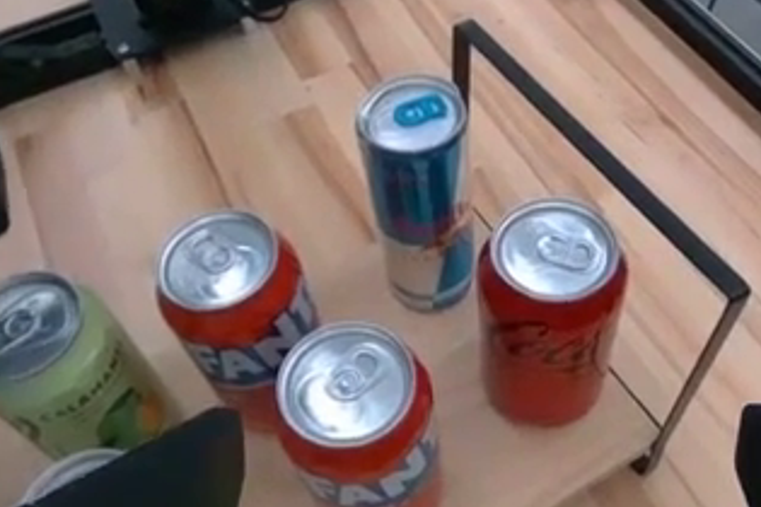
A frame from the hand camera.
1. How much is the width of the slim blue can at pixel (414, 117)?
2 inches
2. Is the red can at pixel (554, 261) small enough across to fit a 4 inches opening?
yes
